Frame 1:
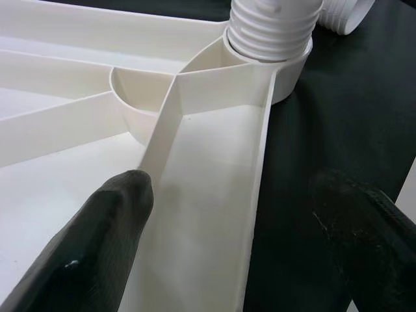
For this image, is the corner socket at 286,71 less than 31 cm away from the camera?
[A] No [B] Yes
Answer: [B] Yes
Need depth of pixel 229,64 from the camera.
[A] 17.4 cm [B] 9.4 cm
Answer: [A] 17.4 cm
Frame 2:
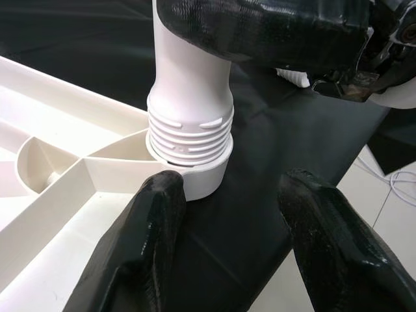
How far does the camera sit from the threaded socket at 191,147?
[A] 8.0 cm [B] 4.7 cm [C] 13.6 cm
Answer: [C] 13.6 cm
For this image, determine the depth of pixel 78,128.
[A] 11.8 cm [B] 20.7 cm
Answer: [B] 20.7 cm
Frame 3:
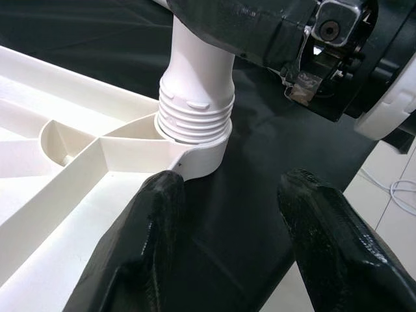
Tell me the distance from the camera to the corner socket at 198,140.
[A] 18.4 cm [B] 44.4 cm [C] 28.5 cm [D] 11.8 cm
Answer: [A] 18.4 cm
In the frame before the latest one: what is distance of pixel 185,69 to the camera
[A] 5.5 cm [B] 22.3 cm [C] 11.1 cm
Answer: [C] 11.1 cm
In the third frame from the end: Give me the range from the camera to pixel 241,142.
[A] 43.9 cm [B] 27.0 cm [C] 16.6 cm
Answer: [C] 16.6 cm
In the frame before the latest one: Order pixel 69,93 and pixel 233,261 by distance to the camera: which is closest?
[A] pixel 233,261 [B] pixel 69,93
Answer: [A] pixel 233,261
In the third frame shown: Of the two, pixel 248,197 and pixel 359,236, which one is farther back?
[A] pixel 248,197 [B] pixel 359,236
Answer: [A] pixel 248,197
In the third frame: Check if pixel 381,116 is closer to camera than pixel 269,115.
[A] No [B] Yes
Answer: [B] Yes
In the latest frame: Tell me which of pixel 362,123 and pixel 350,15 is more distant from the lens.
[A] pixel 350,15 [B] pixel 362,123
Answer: [B] pixel 362,123
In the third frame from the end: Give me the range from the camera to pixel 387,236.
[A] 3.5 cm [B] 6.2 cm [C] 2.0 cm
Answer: [B] 6.2 cm
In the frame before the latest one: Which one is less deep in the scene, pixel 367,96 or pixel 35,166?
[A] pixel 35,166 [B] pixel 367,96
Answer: [B] pixel 367,96
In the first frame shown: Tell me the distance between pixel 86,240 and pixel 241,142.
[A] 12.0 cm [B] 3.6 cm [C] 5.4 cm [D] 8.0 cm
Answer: [A] 12.0 cm
